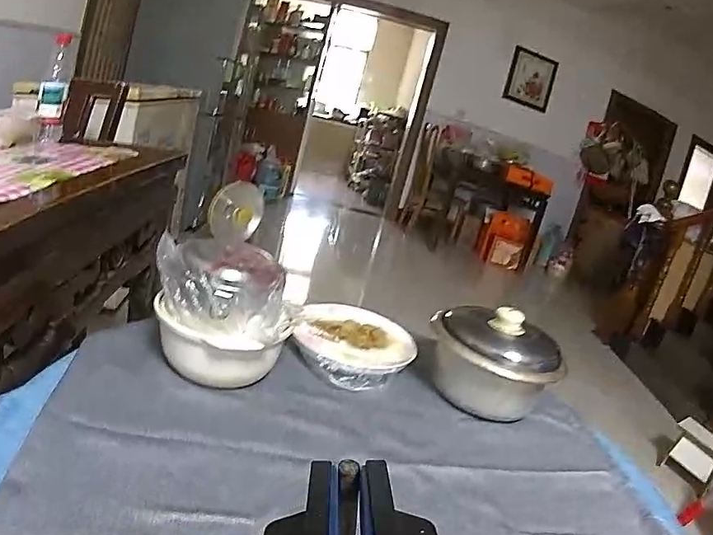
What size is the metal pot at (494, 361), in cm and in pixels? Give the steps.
Real size: about 16.6 cm
Opposite edges: (496, 308), (500, 420)
Size in the image = sqrt((500 - 496)^2 + (420 - 308)^2) = 112 px
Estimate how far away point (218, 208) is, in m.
2.638
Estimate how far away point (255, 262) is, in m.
0.600
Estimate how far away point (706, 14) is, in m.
2.827
